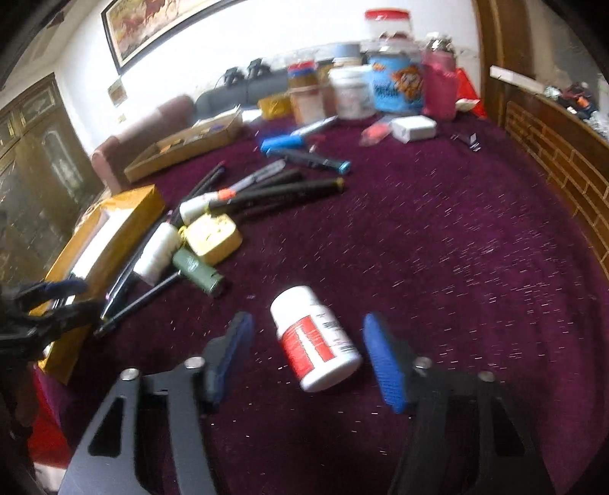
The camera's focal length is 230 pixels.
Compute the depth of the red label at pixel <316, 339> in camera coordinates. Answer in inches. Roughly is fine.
about 4 in
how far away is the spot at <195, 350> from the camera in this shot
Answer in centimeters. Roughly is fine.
about 15 cm
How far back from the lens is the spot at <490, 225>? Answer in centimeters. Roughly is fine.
about 17 cm
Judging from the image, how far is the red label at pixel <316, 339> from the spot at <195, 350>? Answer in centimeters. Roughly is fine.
about 10 cm
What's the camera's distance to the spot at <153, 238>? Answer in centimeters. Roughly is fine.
about 21 cm
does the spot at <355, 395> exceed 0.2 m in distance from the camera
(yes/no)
no
